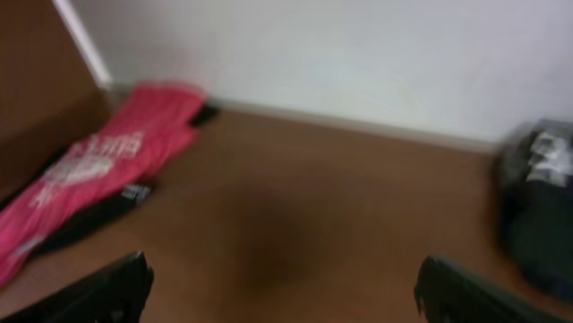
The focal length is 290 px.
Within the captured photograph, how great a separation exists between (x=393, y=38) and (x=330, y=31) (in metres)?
0.115

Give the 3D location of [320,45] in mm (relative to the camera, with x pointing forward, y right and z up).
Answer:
(574, 72, 228)

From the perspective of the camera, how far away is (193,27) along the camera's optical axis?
2.254 feet

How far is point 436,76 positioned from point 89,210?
0.658 meters

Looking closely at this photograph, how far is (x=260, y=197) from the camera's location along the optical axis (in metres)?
0.502

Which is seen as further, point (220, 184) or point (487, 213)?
point (220, 184)

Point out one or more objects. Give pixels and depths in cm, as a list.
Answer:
- distant shirt (106, 157): 60.3 cm

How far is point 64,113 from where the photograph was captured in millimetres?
856

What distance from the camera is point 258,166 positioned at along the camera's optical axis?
56.7cm

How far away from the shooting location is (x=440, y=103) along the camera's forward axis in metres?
0.539

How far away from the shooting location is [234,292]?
1.240 ft

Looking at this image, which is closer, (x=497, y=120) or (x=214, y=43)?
(x=497, y=120)

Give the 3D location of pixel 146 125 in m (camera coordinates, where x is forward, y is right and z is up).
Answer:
(0.685, -0.325, 0.084)

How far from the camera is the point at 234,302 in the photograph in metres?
0.366

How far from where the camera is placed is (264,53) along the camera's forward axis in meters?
0.643

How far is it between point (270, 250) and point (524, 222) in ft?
1.047

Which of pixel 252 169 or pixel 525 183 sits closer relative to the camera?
pixel 525 183

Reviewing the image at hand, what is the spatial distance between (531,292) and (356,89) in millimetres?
422
